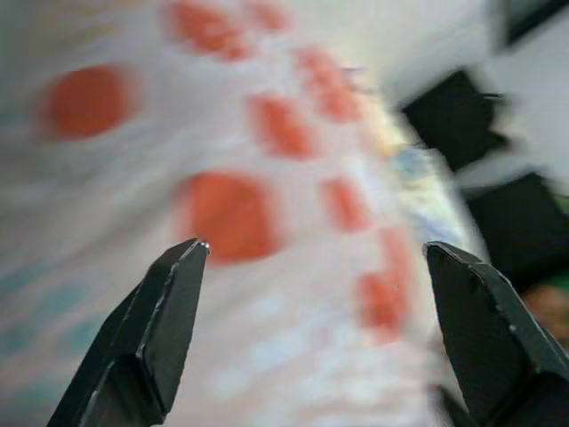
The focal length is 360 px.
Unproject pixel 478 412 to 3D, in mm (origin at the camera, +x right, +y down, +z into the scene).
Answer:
(43, 44, 79)

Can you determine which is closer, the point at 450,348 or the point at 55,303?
the point at 450,348

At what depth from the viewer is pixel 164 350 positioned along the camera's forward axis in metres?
0.076

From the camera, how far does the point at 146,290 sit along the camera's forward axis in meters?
0.080

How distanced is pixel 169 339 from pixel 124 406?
15 millimetres

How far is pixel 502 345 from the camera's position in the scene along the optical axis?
72 mm

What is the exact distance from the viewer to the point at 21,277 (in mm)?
180

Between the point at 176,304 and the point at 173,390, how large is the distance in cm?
2.0

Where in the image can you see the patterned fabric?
(268,223)

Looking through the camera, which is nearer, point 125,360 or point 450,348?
point 125,360

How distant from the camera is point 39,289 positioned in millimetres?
182

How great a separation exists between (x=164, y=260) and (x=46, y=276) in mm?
136

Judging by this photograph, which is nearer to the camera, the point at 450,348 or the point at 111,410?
the point at 111,410

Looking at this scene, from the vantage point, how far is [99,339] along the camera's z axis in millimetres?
70

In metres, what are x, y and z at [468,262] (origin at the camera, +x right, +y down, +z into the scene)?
(0.046, 0.013, 0.089)

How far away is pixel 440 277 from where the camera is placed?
104 mm

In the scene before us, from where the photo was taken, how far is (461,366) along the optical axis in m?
0.088

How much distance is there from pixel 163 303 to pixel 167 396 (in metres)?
0.021
